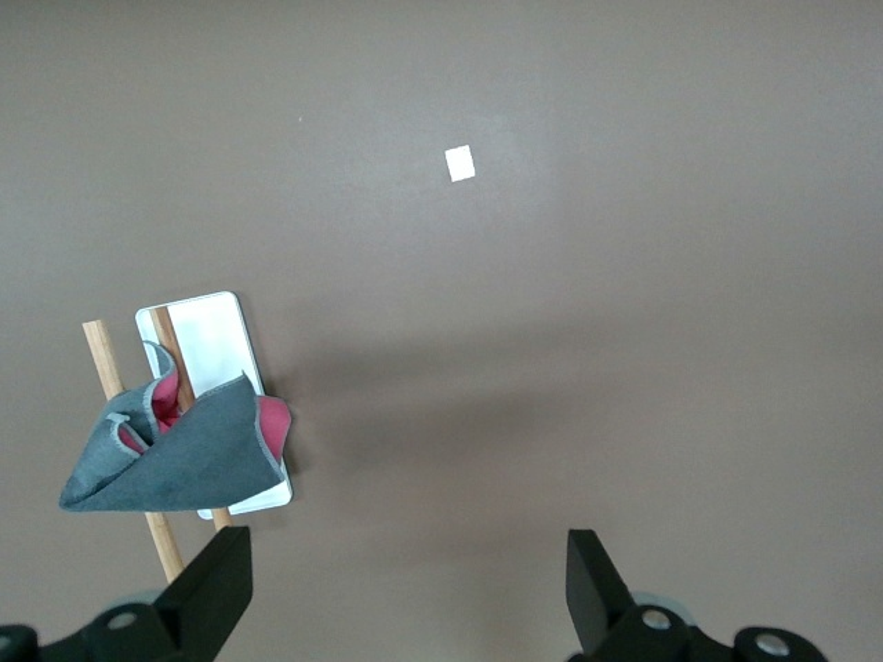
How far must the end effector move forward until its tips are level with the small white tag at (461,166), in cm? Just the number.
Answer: 38.8
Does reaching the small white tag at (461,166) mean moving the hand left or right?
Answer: right
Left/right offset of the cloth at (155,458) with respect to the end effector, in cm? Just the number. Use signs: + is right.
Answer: -21.3
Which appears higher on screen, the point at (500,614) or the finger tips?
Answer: the finger tips
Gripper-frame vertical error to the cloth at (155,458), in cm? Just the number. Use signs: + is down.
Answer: 5.2
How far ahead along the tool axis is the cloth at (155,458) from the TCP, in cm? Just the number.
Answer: 23.9
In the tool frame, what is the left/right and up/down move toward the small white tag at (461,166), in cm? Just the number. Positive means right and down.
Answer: 2.5, -19.9
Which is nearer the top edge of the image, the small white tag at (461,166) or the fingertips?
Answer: the small white tag at (461,166)
